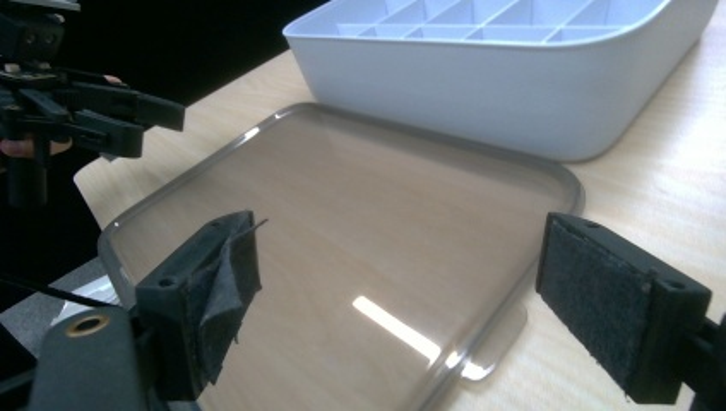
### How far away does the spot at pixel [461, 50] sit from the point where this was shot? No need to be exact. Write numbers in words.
Twenty-three centimetres.

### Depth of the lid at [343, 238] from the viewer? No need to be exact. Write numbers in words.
Twenty-four centimetres.

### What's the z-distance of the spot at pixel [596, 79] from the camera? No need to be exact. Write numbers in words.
Nineteen centimetres.

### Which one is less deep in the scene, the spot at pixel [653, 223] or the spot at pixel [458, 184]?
The spot at pixel [653, 223].

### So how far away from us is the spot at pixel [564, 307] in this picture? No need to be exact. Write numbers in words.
Nine centimetres.

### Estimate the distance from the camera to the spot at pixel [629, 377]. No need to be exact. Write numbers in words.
Seven centimetres.

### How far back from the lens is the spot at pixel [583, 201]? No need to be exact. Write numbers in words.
Twenty-one centimetres.

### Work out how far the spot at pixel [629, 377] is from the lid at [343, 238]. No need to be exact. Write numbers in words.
Eighteen centimetres.

